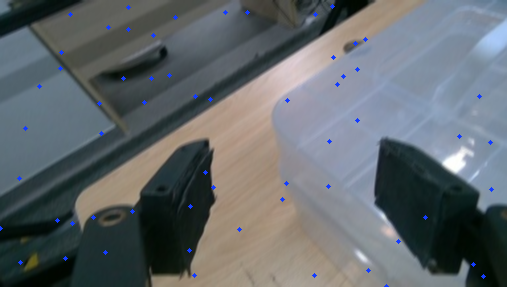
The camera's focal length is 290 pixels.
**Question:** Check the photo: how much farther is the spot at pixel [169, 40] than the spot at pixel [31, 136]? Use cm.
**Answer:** 77 centimetres.

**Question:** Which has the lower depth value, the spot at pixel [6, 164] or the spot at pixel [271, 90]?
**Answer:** The spot at pixel [271, 90].

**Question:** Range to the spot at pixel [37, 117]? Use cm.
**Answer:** 121 centimetres.

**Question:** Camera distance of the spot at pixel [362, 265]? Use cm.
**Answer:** 21 centimetres.

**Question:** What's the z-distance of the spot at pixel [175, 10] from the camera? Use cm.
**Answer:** 132 centimetres.

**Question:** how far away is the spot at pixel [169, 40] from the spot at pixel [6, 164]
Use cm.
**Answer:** 120 centimetres.

